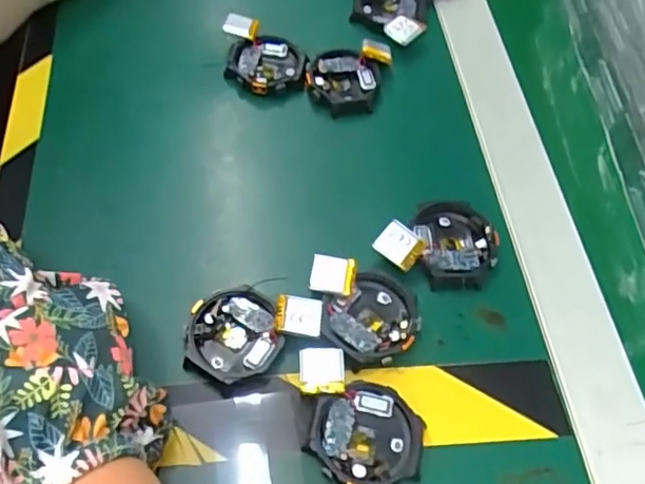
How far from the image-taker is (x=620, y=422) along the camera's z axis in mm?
307

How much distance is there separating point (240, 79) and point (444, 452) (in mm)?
267

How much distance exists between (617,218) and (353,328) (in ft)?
0.709

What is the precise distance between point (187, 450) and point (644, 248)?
11.63 inches

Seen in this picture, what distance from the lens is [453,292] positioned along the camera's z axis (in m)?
0.335

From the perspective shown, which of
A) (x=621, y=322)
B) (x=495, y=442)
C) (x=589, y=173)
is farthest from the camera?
(x=589, y=173)

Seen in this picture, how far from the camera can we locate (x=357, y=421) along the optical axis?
11.40 inches

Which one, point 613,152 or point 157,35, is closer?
point 613,152

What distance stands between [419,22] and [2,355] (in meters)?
0.358

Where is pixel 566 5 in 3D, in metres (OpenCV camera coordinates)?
(0.196, -0.191, 0.504)

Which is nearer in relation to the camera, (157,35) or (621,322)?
(621,322)

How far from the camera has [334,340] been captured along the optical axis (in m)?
0.307

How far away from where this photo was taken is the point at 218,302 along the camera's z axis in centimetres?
31.2

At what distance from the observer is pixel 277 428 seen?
0.949 ft

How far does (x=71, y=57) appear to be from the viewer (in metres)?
0.438

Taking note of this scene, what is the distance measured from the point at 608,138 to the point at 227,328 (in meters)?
0.302

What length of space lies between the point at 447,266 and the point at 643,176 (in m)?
0.150

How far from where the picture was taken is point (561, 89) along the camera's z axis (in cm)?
50.6

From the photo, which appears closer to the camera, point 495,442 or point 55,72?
point 495,442

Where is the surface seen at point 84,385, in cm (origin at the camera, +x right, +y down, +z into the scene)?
(-8.8, 5.3, 21.5)

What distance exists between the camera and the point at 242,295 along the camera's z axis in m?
0.317

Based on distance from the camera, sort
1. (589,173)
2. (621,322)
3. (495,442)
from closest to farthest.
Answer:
(495,442) < (621,322) < (589,173)

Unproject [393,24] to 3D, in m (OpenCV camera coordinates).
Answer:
(0.050, -0.156, 0.439)
